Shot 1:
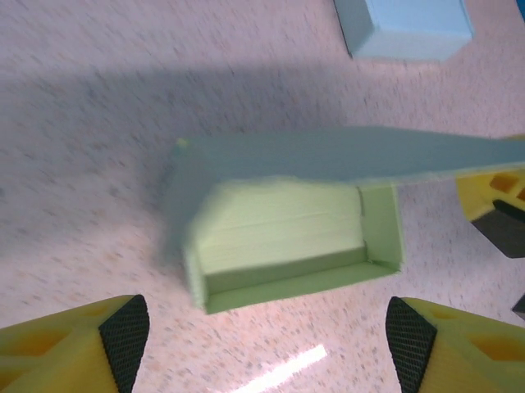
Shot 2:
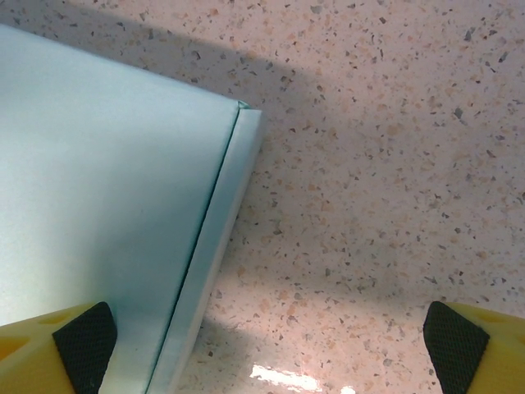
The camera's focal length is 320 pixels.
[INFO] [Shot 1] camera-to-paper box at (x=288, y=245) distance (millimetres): 257
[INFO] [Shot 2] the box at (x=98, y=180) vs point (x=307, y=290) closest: box at (x=98, y=180)
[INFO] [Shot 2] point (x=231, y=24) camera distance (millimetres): 134
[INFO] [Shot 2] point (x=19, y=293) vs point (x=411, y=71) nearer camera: point (x=19, y=293)
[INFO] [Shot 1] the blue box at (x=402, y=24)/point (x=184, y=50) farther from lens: blue box at (x=402, y=24)
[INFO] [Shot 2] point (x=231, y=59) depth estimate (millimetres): 134
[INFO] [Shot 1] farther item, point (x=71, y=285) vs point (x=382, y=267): point (x=382, y=267)
